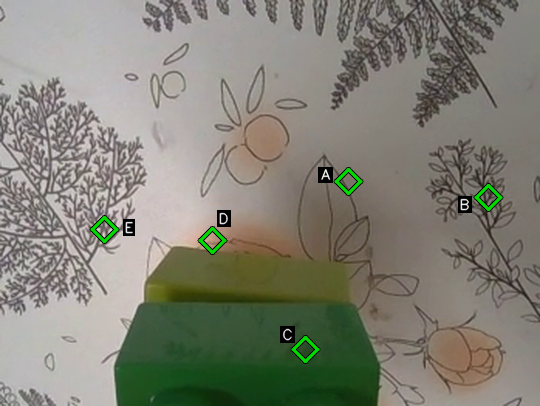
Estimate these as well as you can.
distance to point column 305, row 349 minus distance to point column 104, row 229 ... -7.6 centimetres
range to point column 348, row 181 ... 14.3 centimetres
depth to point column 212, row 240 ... 14.9 centimetres
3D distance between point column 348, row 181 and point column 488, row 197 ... 3.2 centimetres
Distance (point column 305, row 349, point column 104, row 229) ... 9.0 centimetres
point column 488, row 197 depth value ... 14.1 centimetres
